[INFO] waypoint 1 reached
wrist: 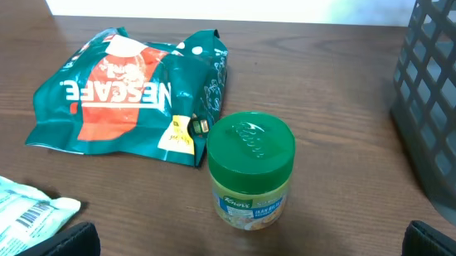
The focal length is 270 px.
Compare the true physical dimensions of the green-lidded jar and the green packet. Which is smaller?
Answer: green-lidded jar
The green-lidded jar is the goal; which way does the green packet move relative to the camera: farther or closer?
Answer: closer
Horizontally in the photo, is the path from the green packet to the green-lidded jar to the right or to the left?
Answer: right
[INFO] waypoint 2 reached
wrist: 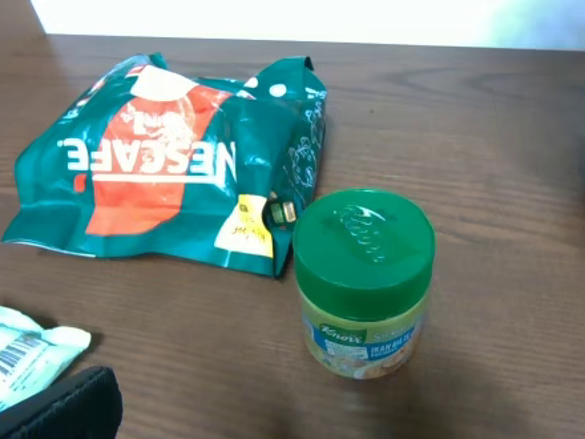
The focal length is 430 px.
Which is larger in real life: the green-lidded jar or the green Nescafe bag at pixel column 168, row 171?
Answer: green Nescafe bag
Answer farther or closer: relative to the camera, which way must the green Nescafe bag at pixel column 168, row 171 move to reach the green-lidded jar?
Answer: closer
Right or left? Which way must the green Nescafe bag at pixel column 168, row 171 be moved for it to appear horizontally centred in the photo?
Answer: right
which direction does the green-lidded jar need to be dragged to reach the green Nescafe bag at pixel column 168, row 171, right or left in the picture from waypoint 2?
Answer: left
